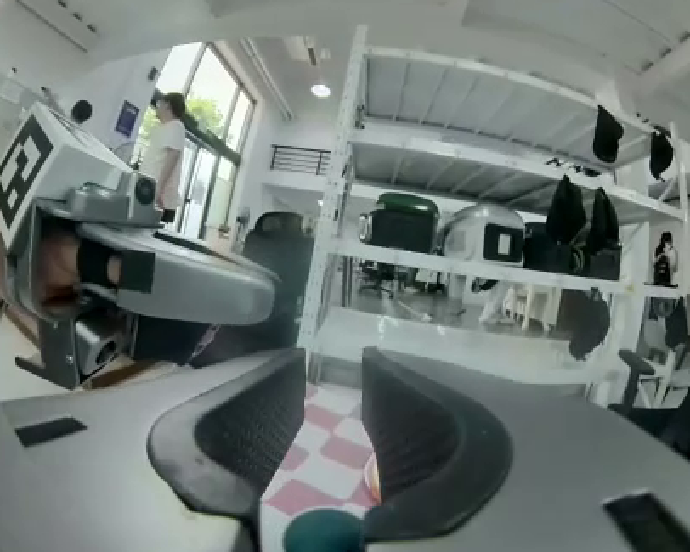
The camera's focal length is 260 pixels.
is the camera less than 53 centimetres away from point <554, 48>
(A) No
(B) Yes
A
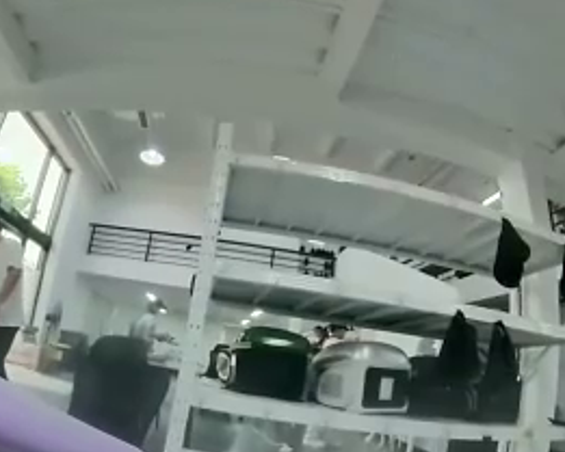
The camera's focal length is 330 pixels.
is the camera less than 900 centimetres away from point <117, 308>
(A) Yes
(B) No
A
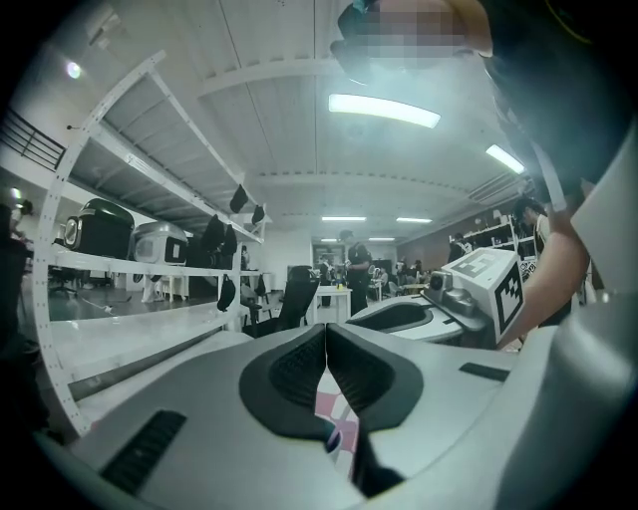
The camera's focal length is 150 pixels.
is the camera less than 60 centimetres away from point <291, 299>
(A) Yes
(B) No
B
